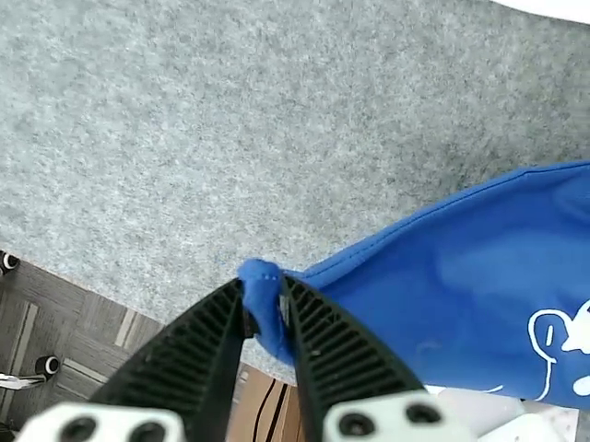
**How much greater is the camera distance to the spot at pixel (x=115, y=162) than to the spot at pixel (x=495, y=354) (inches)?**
2.0

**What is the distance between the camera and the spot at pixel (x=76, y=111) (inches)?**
10.2

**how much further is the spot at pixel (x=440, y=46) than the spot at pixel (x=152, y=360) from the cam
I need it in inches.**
5.0

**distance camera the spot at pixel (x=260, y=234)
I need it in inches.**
10.4

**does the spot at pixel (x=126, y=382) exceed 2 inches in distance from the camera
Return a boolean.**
true

